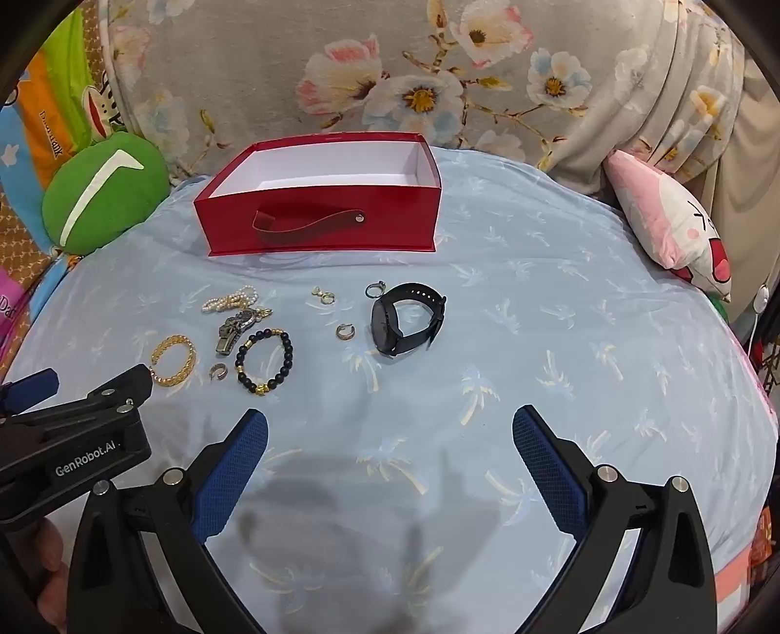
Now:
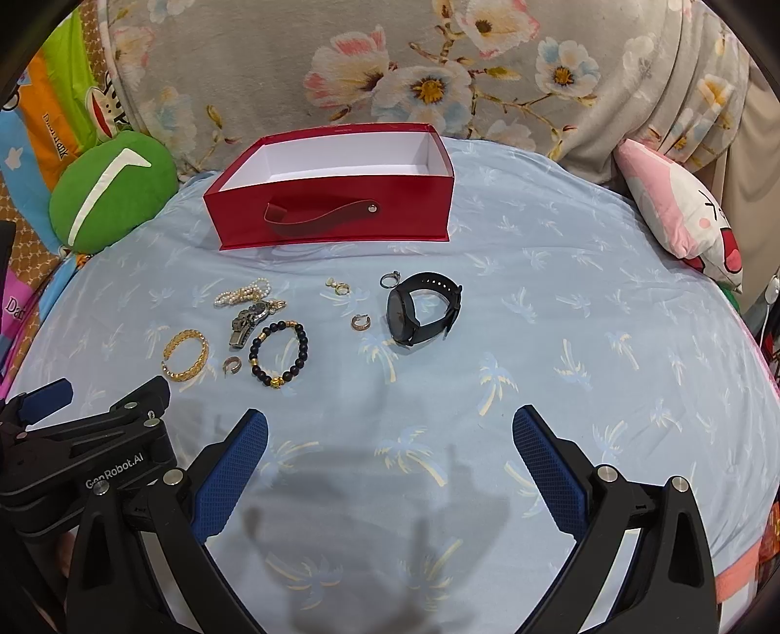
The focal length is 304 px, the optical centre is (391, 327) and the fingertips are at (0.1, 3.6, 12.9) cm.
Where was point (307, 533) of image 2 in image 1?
[293, 538]
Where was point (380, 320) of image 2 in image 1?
[365, 329]
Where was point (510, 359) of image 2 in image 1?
[492, 370]
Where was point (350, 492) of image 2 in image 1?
[337, 498]
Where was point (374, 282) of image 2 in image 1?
[359, 291]
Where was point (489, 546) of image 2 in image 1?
[470, 554]
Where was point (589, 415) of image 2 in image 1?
[572, 425]
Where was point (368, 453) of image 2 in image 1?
[350, 461]
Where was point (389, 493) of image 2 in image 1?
[372, 501]
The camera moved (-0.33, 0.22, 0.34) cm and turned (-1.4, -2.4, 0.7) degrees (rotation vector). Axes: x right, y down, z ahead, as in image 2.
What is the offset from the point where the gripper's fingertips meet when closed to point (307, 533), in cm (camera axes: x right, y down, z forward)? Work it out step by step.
Match in image 1: (293, 538)
Lens distortion: too large to triangulate
Depth ≈ 16.1 cm
Right of the camera ≈ -5.6 cm
Down from the camera ≈ 13.6 cm
Offset = (right, down, depth) - fingertips = (-5.6, 13.6, 16.1) - (0.1, 3.6, 12.9) = (-5.7, 10.0, 3.2) cm
Between the fingers? no
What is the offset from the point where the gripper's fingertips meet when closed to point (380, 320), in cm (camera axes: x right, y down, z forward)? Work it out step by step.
Match in image 1: (365, 329)
Lens distortion: small
With the camera's turn undone = (365, 329) rotated by (1.4, 2.4, -0.7) degrees = (378, 322)
Disparity in x = 378 - 380 = -2 px, too small to triangulate
Depth ≈ 28.9 cm
Right of the camera = (x - centre x) × depth / focal length = (380 - 391) × 28.9 / 304 = -1.0 cm
Down from the camera = (y - centre y) × depth / focal length = (320 - 327) × 28.9 / 304 = -0.7 cm
Offset = (right, down, depth) - fingertips = (-1.0, -0.7, 28.9) - (0.1, 3.6, 12.9) = (-1.1, -4.3, 16.0) cm
Between the fingers? no
